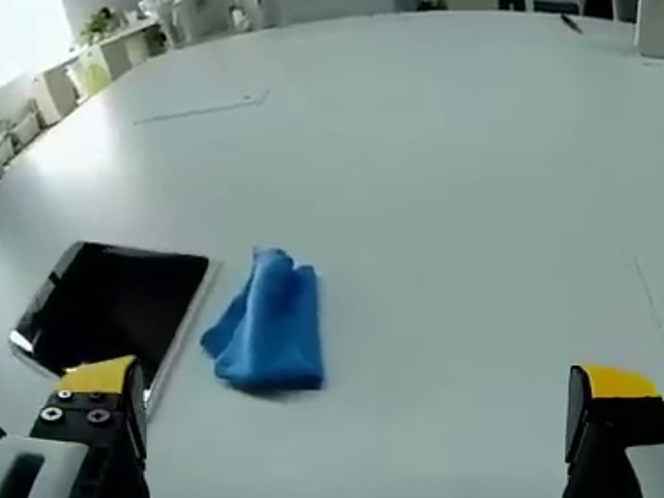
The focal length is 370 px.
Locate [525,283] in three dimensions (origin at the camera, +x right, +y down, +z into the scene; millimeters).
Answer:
(142, 29, 248)

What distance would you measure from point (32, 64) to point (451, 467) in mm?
5380

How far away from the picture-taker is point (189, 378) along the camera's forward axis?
0.241m

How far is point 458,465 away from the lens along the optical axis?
0.577ft

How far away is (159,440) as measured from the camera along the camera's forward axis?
0.210m

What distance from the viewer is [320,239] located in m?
0.317

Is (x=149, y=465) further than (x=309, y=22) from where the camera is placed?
No

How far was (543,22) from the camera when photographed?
72.8cm

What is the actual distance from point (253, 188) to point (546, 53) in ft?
1.979

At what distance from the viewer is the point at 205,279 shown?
302 mm

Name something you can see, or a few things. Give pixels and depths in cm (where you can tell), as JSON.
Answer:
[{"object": "mirror", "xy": [112, 306]}, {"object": "blue cloth", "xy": [269, 324], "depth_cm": 24.6}]

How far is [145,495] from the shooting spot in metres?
0.071

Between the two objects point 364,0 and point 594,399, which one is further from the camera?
point 364,0

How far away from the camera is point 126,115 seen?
0.670 m

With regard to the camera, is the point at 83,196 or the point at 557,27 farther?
the point at 557,27

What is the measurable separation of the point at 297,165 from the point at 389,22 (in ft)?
2.235

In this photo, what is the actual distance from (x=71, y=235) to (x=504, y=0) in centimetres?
306.3

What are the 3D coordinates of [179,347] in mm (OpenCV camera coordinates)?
(-114, 77, 258)
